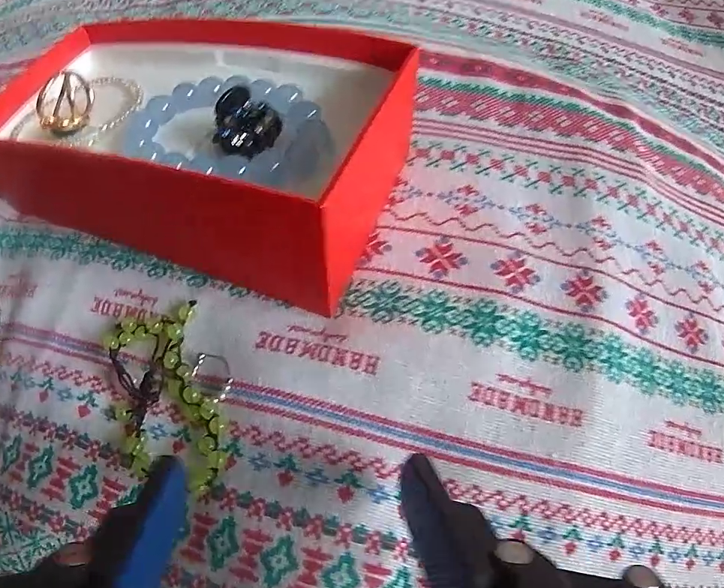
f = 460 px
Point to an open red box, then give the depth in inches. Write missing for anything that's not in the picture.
(217, 215), 5.0 in
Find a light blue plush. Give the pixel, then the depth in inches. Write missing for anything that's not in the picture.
missing
